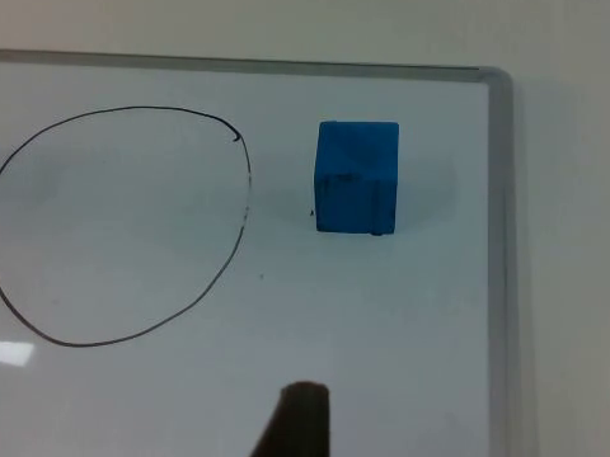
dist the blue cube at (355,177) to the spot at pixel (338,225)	1.7 in
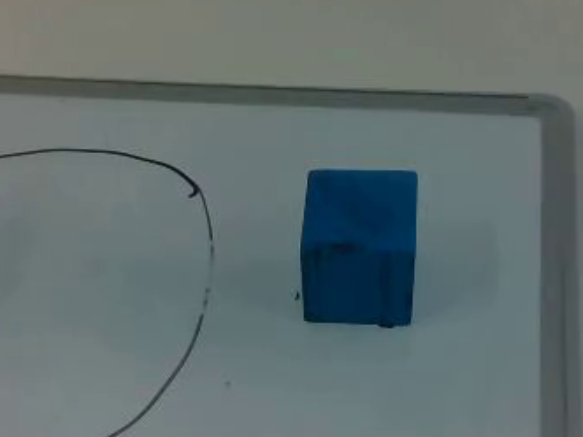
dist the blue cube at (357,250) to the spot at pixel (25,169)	8.3 in
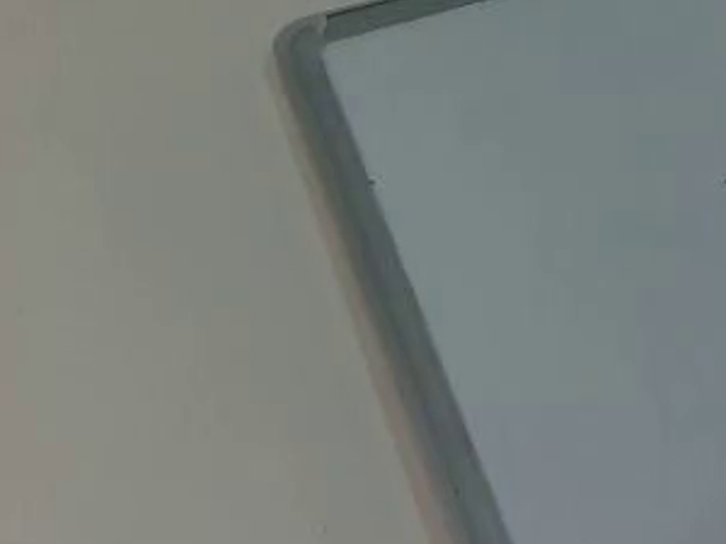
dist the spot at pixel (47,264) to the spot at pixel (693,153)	9.1 in
